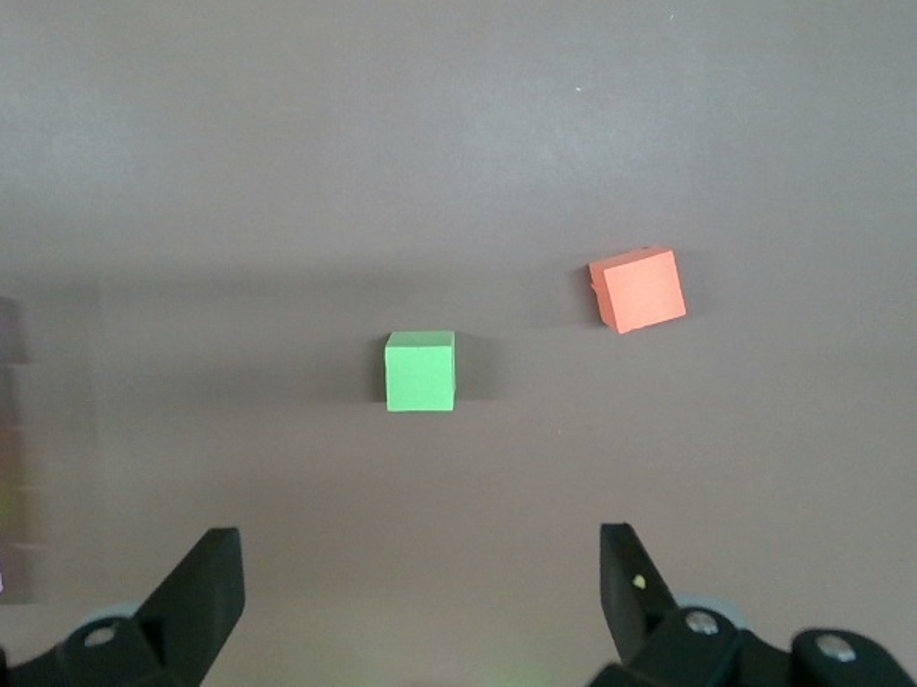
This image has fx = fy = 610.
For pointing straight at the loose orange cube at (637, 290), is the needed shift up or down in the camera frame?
up

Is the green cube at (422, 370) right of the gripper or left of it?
left

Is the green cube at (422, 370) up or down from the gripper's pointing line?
down

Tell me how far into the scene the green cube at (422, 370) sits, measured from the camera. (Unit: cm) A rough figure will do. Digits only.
54

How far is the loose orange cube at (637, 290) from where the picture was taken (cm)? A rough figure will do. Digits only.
52

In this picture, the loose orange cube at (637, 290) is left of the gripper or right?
right

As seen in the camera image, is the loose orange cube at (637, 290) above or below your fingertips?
above

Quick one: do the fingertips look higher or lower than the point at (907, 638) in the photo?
higher

